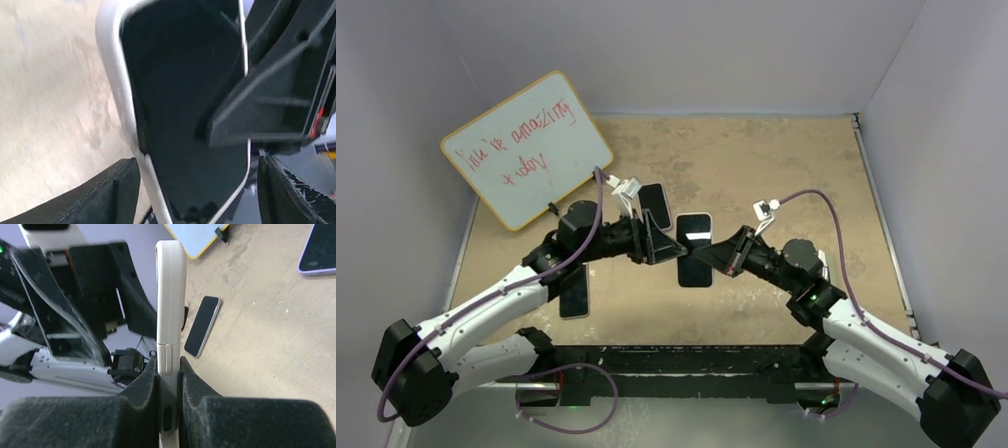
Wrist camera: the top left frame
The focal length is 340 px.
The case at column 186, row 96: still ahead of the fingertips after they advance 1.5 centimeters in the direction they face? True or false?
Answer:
True.
